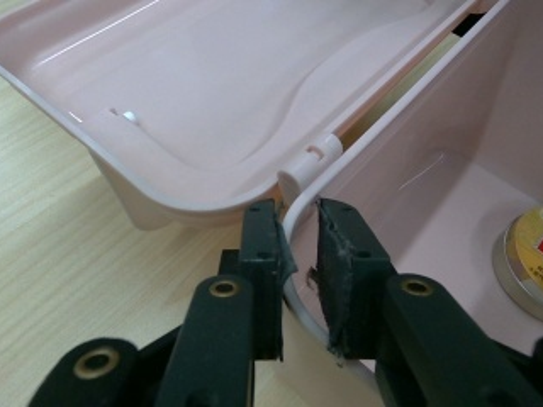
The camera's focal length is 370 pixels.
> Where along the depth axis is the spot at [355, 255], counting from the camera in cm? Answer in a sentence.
The depth of the spot at [355, 255] is 7.5cm.
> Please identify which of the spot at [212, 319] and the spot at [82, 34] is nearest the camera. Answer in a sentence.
Weighing the spot at [212, 319] against the spot at [82, 34] for camera distance, the nearer is the spot at [212, 319].
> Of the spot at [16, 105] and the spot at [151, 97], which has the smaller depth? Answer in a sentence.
Comparing the spot at [16, 105] and the spot at [151, 97], the smaller distance from the camera belongs to the spot at [151, 97].
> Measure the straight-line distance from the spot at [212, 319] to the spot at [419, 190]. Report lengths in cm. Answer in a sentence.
The real-world distance between the spot at [212, 319] and the spot at [419, 190] is approximately 22.7cm.
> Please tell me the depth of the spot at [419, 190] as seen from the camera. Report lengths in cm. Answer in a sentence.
Relative to the camera, the spot at [419, 190] sits at a depth of 25.7cm.
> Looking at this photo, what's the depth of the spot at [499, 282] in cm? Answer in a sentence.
The distance from the camera to the spot at [499, 282] is 22.8cm.
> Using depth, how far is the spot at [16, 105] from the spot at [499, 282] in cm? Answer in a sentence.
Going straight from the spot at [16, 105] to the spot at [499, 282] covers 36.3cm.
